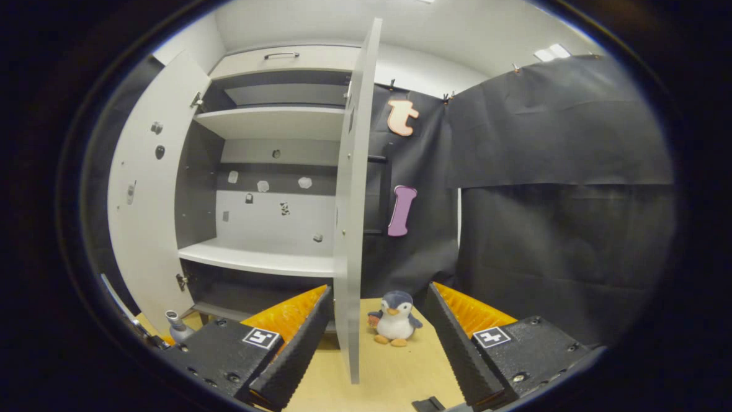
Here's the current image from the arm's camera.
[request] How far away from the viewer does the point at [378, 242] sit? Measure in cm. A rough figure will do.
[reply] 102 cm.
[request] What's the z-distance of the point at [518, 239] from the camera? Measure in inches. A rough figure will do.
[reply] 26 in.
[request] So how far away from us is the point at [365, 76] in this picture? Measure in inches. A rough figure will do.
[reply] 8 in.
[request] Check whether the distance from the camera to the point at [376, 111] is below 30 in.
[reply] No.
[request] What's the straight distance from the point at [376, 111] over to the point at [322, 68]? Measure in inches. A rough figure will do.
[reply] 25 in.
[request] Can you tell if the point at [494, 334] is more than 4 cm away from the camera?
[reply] Yes.
